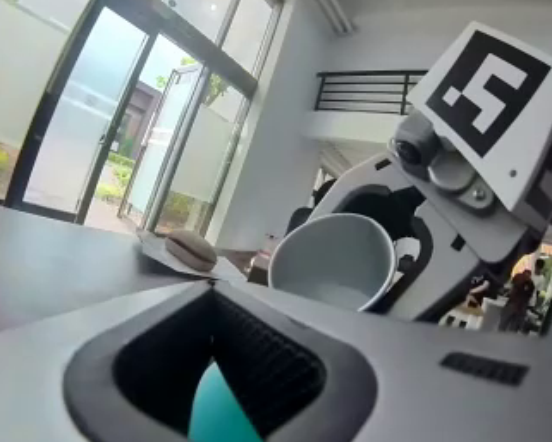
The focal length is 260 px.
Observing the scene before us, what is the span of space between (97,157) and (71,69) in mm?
938

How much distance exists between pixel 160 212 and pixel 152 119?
1245 millimetres

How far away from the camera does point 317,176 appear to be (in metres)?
5.392

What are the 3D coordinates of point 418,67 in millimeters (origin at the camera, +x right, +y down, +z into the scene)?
(2392, -2225, 3577)

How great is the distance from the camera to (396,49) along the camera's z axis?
376.6 cm

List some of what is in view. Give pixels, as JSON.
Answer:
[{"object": "cup", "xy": [332, 262]}]

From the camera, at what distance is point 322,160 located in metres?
5.356

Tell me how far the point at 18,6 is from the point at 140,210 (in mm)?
2667

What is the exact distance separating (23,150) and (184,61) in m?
2.291

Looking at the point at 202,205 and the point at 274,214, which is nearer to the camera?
the point at 202,205

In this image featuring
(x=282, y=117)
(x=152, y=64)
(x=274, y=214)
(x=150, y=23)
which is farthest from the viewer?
(x=274, y=214)

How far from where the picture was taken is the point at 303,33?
3.799 m

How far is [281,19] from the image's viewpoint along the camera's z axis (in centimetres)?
352.4

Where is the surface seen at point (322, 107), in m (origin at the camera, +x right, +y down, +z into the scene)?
(0.900, -1.972, 4.424)

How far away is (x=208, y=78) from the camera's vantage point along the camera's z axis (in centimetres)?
294.7

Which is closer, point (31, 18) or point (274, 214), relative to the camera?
point (31, 18)

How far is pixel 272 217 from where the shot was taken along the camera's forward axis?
444.4cm

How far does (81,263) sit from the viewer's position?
14.46 inches
